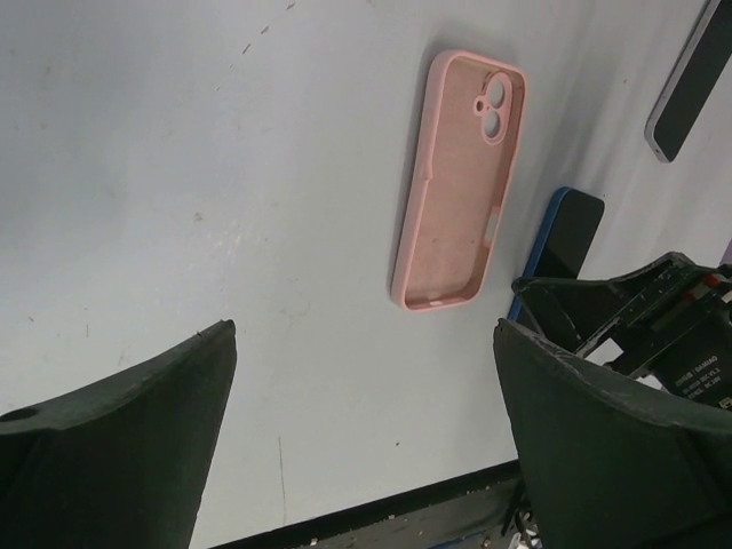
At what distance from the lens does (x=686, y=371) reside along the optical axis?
26.2 centimetres

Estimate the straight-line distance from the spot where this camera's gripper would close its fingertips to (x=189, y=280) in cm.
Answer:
9.4

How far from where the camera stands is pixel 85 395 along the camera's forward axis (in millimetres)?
85

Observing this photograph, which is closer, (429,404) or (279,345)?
(279,345)

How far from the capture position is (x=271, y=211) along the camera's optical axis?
21.2 cm

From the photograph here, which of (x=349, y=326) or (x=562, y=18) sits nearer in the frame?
(x=349, y=326)

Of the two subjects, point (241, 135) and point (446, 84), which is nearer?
point (241, 135)

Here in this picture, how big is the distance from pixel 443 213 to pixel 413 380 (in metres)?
0.122

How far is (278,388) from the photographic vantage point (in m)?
0.250

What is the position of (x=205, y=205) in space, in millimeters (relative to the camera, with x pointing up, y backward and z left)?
(28, -193, 71)

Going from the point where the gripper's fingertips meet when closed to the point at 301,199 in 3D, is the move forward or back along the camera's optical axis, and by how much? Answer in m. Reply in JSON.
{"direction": "forward", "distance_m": 0.070}

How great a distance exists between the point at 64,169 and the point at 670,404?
7.52 inches

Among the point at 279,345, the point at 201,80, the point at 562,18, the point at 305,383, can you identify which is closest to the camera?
the point at 201,80

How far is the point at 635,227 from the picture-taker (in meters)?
0.447

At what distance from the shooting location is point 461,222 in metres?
0.291

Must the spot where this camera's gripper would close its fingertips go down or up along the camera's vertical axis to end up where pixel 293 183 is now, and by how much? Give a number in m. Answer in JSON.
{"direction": "up", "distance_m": 0.059}

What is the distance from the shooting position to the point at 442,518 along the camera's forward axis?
0.414m

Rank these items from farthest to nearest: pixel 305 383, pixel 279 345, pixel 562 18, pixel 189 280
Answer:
1. pixel 562 18
2. pixel 305 383
3. pixel 279 345
4. pixel 189 280

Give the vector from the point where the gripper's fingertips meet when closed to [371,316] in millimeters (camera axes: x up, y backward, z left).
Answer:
(-10, -125, -3)

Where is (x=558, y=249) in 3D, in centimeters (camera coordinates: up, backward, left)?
(1.7, -36.2, -15.3)

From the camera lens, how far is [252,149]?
0.647ft

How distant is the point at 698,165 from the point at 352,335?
0.454 m

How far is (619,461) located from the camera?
0.075m

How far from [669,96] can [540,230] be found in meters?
0.178

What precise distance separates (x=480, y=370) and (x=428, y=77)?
23.3 centimetres

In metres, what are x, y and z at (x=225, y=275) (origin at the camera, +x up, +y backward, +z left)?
(-0.002, -0.209, 0.067)

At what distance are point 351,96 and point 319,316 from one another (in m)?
0.116
